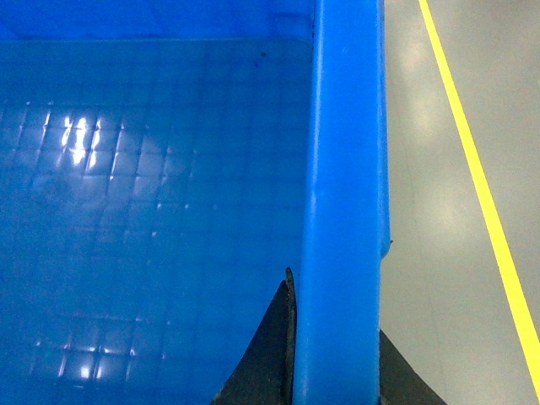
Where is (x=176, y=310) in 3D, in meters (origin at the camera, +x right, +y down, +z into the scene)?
(-0.066, 0.068, 0.222)

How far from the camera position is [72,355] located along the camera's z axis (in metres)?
0.222

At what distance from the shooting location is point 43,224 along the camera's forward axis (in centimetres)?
25.0

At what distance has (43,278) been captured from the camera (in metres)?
0.239

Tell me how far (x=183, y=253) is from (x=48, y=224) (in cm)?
10.9

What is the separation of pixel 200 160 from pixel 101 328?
13.4 centimetres

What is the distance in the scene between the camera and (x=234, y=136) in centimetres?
25.5

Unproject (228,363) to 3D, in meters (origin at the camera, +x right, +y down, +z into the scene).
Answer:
(-0.030, 0.098, 0.212)

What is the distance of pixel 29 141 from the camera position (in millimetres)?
273

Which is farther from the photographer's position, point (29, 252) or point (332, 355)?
point (29, 252)

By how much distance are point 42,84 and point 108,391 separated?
0.253 m

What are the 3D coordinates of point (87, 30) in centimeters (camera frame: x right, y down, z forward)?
(-15.8, -14.9, 28.0)

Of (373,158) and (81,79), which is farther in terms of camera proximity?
(81,79)

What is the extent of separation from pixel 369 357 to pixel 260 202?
0.182 m

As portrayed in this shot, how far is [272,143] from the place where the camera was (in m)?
0.251

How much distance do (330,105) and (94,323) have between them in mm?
226

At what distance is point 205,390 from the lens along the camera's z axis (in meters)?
0.209

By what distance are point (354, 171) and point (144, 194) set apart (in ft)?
0.693

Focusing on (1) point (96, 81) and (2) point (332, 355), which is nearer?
(2) point (332, 355)

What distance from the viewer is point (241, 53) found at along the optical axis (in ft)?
0.883

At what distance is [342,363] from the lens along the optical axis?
0.205ft
